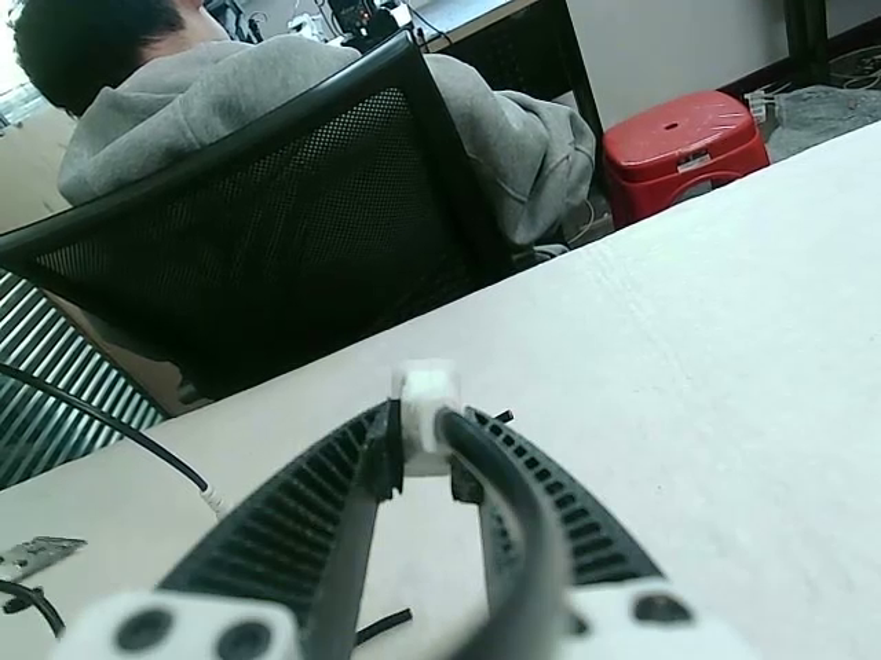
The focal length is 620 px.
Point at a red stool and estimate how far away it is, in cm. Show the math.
Pixel: (688, 145)
Opposite edges: (606, 180), (753, 118)
Size in pixels = √((753 - 606)² + (180 - 118)²) = 160 px
Real size ≈ 22.8 cm
Distance from the camera = focal length × real size / size in pixels = 620 × 22.8 / 160 = 88.3 cm
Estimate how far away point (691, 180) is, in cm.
90.3
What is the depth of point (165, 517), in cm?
44.2
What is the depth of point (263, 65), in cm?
49.2
